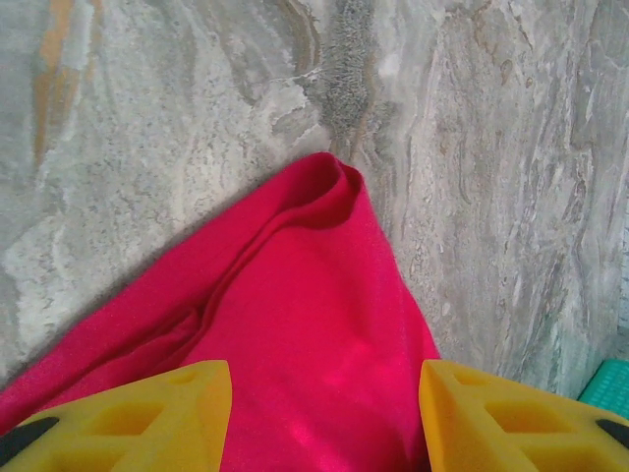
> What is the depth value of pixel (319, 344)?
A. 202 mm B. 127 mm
A. 202 mm
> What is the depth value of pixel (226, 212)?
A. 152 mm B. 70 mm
A. 152 mm
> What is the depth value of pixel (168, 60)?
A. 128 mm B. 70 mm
A. 128 mm
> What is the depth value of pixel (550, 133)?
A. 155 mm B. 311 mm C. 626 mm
B. 311 mm
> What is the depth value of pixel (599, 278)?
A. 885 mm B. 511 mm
B. 511 mm
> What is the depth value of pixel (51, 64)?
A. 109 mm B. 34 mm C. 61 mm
A. 109 mm
